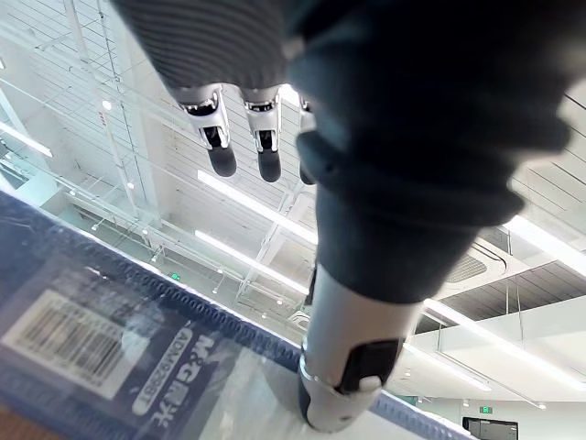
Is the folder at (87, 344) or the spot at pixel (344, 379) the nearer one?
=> spot at pixel (344, 379)
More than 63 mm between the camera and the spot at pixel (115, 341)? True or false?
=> True.
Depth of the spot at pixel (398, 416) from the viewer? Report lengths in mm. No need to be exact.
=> 111
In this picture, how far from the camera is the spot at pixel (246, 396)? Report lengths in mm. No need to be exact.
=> 107
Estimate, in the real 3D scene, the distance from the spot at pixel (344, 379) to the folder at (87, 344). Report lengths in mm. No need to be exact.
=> 95
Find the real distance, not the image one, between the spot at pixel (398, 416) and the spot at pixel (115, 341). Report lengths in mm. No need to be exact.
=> 114
